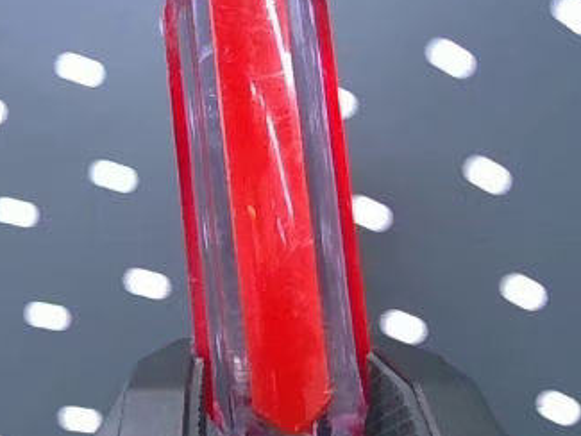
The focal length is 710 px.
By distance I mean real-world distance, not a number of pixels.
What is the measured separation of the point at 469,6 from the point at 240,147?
0.268 ft

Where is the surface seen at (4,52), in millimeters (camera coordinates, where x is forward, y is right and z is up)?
(154, -63, 36)

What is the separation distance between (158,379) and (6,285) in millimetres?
84

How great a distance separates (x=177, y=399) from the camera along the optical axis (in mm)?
78

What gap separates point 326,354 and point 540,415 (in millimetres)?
78

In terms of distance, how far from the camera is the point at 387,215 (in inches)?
5.84

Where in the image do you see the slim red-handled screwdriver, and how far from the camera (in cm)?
[276, 276], 8.7 cm

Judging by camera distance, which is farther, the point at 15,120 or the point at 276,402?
the point at 15,120

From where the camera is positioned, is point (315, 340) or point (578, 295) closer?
point (315, 340)

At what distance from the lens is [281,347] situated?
3.37 inches

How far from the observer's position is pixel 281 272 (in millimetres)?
87

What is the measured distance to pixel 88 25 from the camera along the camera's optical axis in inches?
6.07

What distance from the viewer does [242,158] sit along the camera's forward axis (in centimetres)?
8.8

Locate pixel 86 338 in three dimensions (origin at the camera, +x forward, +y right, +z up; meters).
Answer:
(0.149, -0.044, -0.026)

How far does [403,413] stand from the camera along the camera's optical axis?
0.076 metres

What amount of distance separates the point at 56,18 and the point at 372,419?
114mm

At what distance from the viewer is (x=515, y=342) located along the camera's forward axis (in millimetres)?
146
